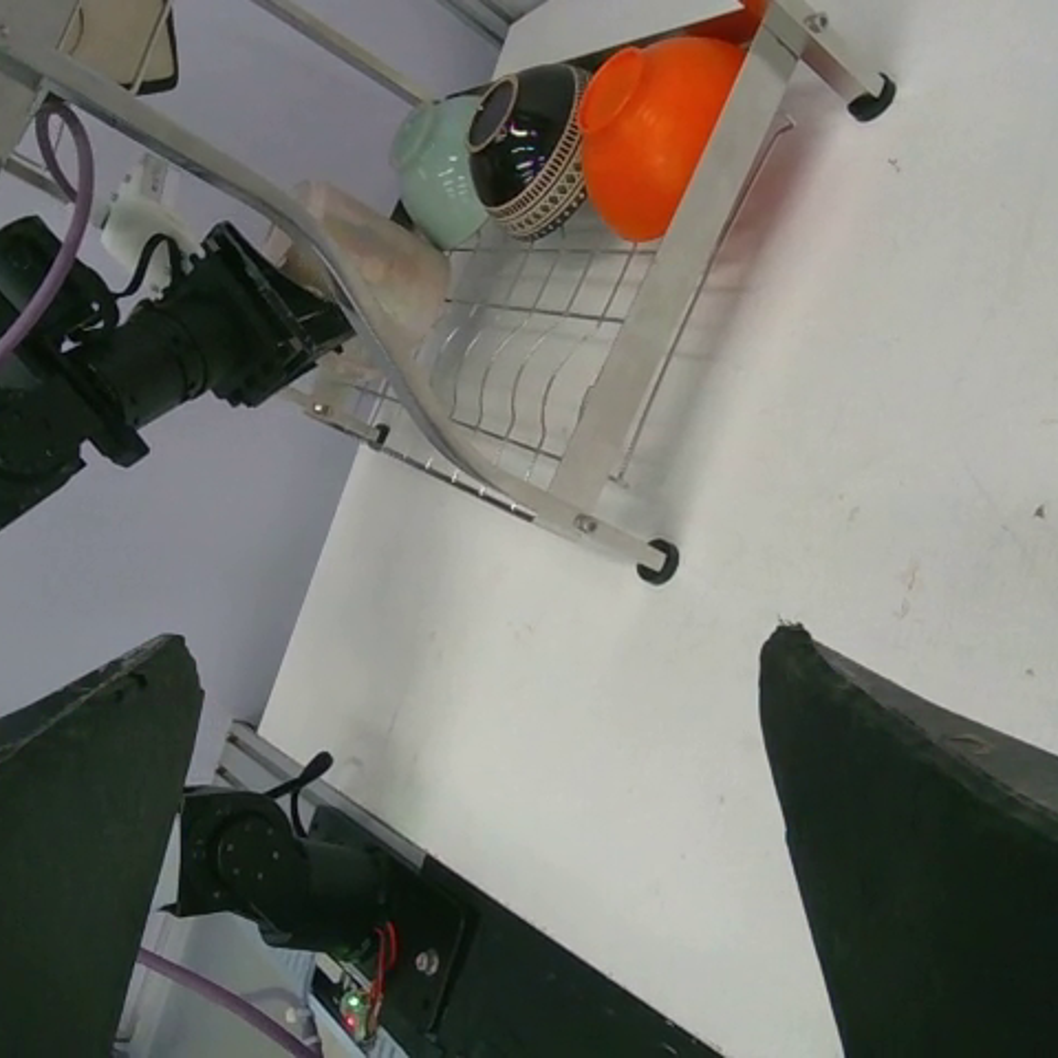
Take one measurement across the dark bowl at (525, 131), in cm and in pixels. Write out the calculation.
True size ~ 9.8 cm
Edge pixels: (523, 236), (529, 69)
Apparent size = sqrt((529 - 523)**2 + (236 - 69)**2) = 167 px
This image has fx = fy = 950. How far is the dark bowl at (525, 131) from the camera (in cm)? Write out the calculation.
Depth = focal length * true size / apparent size = 950 * 9.8 / 167 = 55.7 cm
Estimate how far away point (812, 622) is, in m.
0.41
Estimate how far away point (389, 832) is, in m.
0.60
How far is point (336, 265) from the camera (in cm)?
36.4
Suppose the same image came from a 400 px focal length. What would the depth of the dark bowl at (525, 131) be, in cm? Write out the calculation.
Depth = focal length * true size / apparent size = 400 * 9.8 / 167 = 23.5 cm
